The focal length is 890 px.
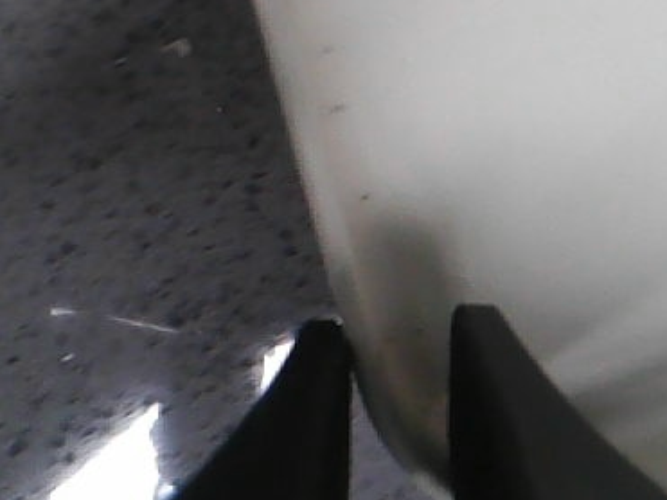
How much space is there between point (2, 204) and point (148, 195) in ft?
0.097

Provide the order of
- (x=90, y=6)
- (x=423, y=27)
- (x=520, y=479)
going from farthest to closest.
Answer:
(x=90, y=6) → (x=423, y=27) → (x=520, y=479)

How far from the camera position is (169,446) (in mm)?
205

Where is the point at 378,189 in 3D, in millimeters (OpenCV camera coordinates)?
(6, -8, 126)

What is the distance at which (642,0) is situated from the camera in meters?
0.129

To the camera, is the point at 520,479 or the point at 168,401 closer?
the point at 520,479

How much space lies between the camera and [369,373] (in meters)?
0.123

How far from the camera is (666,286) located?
0.131 metres

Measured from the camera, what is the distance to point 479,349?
0.341 feet

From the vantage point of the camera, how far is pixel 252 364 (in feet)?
0.670

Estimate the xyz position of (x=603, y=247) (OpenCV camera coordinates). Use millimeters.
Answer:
(40, 0, 130)

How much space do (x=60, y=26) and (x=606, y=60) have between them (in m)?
0.117

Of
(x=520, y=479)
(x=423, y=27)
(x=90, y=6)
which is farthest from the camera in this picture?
(x=90, y=6)

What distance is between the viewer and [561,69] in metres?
0.128

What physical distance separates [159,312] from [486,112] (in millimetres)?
99

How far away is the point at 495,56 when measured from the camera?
0.128 metres

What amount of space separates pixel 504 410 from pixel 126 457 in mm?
132

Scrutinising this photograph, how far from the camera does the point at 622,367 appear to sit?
0.433ft

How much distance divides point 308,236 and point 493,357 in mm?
104

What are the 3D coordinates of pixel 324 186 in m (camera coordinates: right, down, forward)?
(-0.001, -0.009, 0.124)

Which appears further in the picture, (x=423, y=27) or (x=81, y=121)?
(x=81, y=121)

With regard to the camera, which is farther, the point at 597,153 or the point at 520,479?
the point at 597,153

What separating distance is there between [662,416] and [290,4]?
82mm
